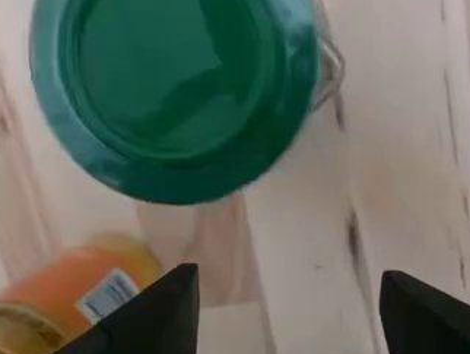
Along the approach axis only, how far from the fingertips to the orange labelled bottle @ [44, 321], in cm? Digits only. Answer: 1.4
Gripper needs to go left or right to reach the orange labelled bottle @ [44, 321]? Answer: left
